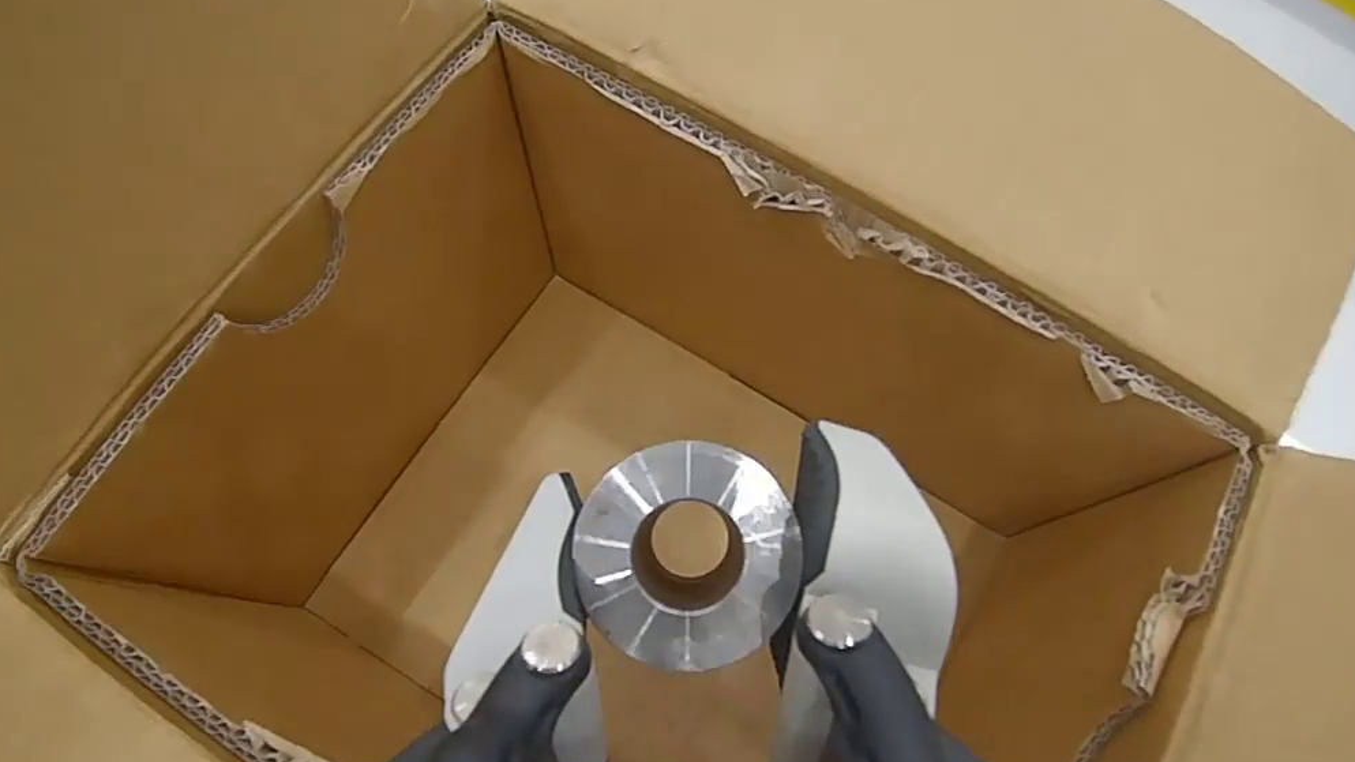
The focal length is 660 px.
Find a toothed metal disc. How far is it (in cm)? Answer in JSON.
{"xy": [706, 622], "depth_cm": 10.6}
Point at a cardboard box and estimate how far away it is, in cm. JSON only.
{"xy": [263, 252], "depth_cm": 20.1}
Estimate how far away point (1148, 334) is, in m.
0.21
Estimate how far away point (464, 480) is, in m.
0.34
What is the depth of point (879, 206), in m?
0.21
